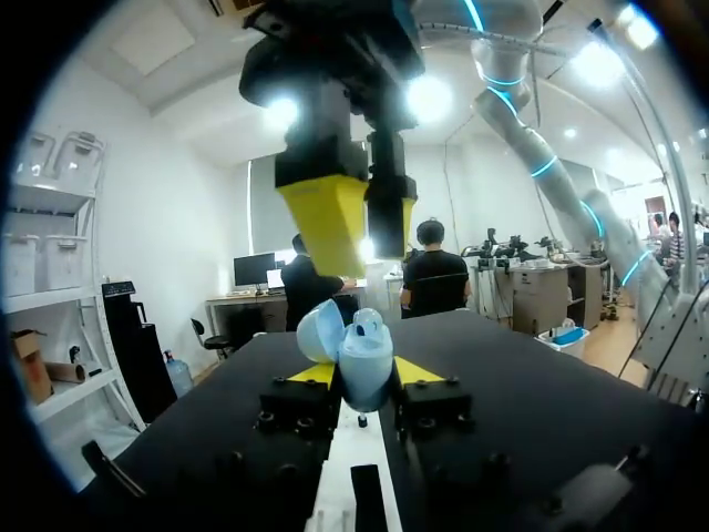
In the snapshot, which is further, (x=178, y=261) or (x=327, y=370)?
(x=178, y=261)

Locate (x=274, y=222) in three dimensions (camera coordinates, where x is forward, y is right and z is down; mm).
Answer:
(2678, -1116, -603)

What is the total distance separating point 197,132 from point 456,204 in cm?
320.2

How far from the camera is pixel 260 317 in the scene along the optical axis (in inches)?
97.03

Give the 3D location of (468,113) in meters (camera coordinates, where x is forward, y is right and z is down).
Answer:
(2.026, 1.179, -1.801)

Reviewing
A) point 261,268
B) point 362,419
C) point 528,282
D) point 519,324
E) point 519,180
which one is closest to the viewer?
point 362,419

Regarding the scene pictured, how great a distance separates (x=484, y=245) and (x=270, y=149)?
8.988ft

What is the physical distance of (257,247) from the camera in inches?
105.34

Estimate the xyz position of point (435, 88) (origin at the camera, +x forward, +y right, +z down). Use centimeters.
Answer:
(162.2, 67.0, -172.7)

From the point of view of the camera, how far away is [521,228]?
2671 millimetres

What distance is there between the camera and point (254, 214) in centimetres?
266.8

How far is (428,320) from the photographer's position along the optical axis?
647 millimetres

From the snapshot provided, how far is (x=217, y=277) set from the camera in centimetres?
228.2

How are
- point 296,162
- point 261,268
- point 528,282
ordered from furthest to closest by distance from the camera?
point 261,268
point 528,282
point 296,162

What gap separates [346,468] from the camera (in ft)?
0.52

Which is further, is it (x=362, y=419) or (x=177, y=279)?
(x=177, y=279)

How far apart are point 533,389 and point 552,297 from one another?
156.9cm

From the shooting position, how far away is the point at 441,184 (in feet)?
9.10

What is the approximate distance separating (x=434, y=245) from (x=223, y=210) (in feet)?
8.11

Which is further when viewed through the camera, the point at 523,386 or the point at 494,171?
the point at 494,171

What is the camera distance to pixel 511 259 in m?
1.77

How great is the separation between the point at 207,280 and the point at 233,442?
2.44 m

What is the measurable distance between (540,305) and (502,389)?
1.54 m
